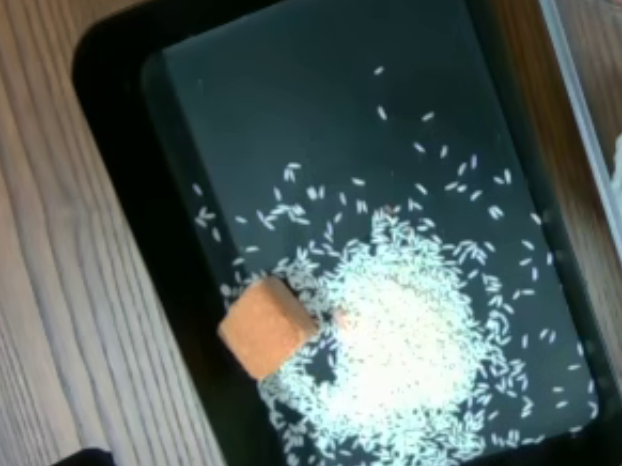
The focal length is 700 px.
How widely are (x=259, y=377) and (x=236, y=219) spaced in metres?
0.079

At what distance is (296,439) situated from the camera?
0.370 m

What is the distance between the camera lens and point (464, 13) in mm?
318

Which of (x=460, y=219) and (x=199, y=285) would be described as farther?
(x=199, y=285)

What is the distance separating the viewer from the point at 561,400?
329 mm

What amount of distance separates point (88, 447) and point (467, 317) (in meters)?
0.222

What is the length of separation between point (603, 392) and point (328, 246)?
155 mm

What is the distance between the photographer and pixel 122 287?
39.0cm

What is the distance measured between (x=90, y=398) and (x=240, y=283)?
11.0 centimetres

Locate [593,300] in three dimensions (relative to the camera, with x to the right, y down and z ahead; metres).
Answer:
(0.136, 0.033, 0.318)

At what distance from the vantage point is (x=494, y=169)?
32.3 centimetres

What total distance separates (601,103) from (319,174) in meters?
0.140

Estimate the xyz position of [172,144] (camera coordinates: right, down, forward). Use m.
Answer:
(-0.066, -0.044, 0.368)

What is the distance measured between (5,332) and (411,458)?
0.753 ft

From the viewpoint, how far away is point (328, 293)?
1.163ft

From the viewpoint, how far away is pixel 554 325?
324 mm

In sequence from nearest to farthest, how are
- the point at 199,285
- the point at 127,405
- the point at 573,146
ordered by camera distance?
the point at 573,146 → the point at 199,285 → the point at 127,405

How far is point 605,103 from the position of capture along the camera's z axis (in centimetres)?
30.6

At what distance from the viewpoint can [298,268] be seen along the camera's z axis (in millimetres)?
357

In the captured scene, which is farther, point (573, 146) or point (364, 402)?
point (364, 402)

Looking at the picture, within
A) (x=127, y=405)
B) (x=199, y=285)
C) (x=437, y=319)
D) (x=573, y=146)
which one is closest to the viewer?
(x=573, y=146)

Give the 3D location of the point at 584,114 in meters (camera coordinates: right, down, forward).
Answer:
(0.097, -0.042, 0.234)

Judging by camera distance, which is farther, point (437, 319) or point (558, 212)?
point (437, 319)
